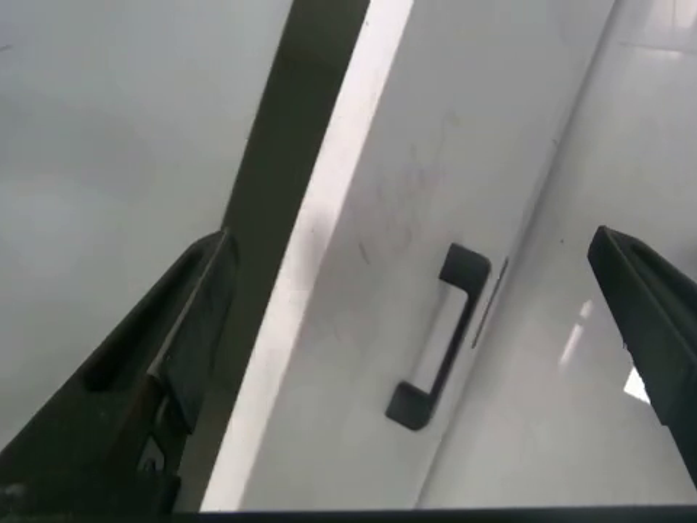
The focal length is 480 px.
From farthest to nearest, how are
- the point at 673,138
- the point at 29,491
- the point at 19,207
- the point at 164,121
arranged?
the point at 673,138 > the point at 164,121 > the point at 19,207 > the point at 29,491

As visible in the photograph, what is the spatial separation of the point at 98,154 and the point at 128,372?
9.7cm

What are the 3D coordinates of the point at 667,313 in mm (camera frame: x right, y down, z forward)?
(63, 10, 91)

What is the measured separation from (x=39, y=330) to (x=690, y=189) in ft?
2.19

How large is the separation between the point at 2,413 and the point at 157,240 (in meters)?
0.07

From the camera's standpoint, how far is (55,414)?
0.245 feet

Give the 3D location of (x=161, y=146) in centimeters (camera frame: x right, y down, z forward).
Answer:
(-6.4, -4.0, 17.0)

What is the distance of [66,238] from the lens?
6.15 inches

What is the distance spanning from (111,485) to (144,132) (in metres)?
0.12

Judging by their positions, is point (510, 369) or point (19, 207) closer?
point (19, 207)

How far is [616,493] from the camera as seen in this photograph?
22.45 inches

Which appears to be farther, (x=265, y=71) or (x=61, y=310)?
(x=265, y=71)

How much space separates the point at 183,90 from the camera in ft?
0.55

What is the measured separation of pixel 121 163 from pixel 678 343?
162mm

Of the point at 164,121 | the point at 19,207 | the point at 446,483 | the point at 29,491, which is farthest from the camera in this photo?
the point at 446,483

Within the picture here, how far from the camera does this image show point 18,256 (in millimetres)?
148

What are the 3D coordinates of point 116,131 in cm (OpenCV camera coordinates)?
(-7.3, -4.1, 15.7)

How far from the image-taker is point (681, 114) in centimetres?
57.5

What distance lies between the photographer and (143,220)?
0.17m

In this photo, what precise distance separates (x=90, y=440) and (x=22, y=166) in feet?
0.34

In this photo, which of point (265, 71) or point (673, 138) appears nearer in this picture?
point (265, 71)

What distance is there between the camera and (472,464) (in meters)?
0.68

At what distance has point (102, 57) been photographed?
0.15 meters
